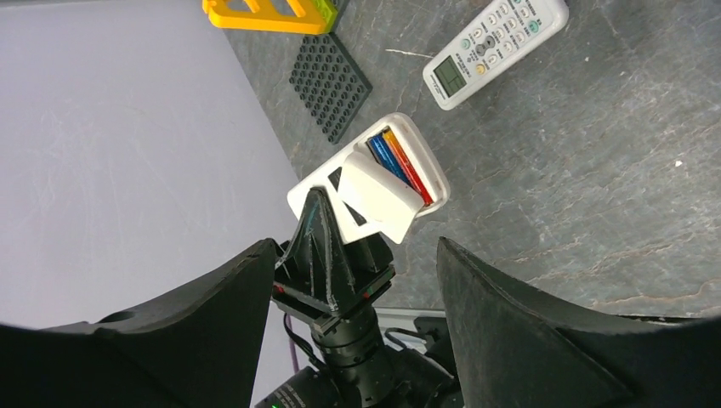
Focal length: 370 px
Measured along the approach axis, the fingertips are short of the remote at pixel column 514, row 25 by 19.9 cm.
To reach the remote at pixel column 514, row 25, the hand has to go right.
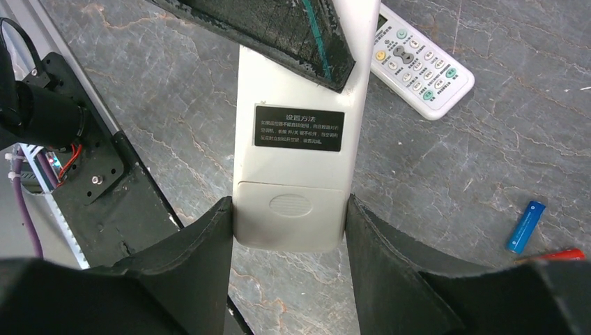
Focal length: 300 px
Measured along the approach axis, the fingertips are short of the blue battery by 3.5 cm.
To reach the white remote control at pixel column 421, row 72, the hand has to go right.
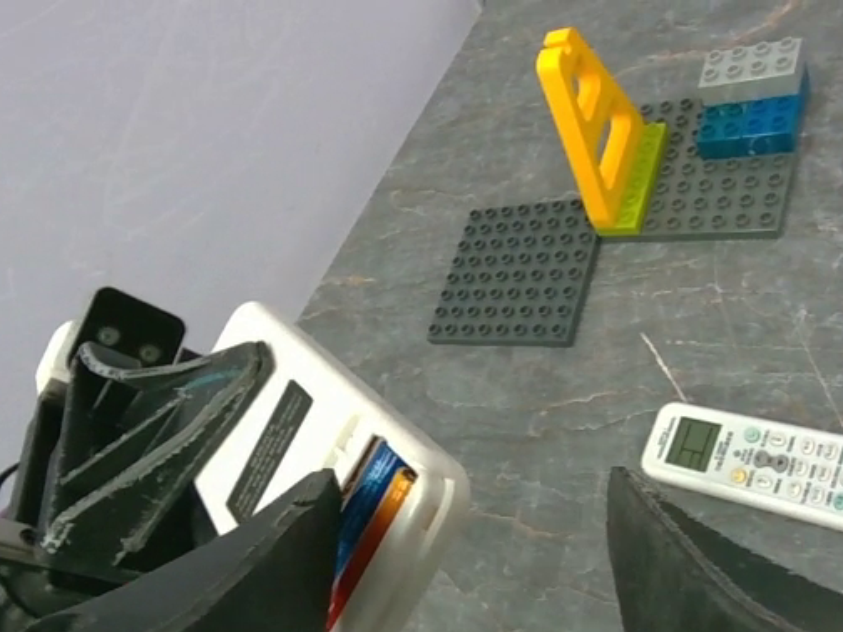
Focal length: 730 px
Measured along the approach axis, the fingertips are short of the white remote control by 13.0 cm.
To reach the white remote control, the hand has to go right.
